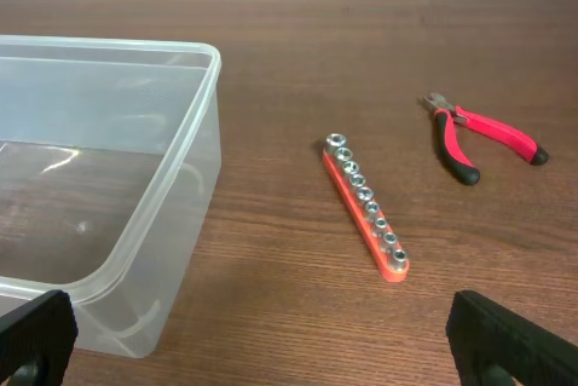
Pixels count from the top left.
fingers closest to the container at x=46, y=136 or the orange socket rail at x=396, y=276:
The orange socket rail
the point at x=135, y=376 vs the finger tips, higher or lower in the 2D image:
Lower
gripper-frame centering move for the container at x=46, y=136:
Left: 19.3 cm / down: 5.1 cm
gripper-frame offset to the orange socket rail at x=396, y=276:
Right: 8.4 cm / down: 8.9 cm / forward: 11.9 cm
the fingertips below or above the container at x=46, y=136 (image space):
Below
